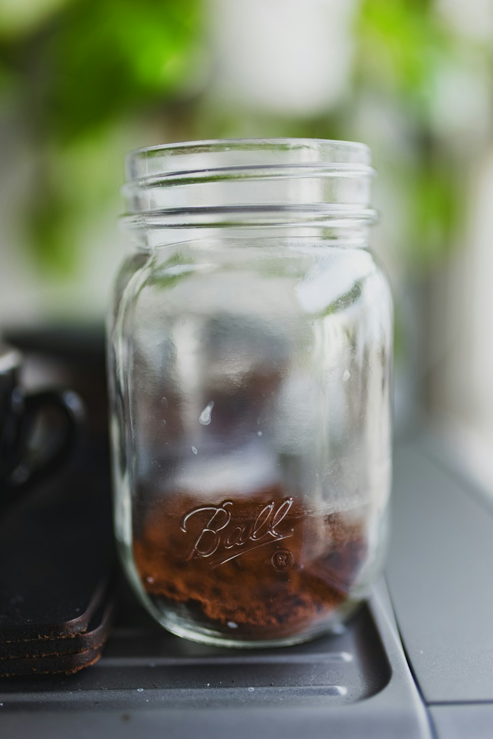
spatial distance the mug handle @ <68, 434> to the jar base @ <257, 644>: 11cm
the jar base @ <257, 644> z distance from camera: 35cm
the mug handle @ <68, 434> observed depth: 40cm
distance from camera to the jar rim @ <249, 185>: 35cm
the glass mason jar @ <249, 390> camera distance: 37cm
pixel <487, 588> depth estimate: 38cm
distance camera to pixel <255, 373>: 37cm
point-to-point distance the glass mason jar @ <249, 390>–the jar rim @ <249, 185>: 7cm
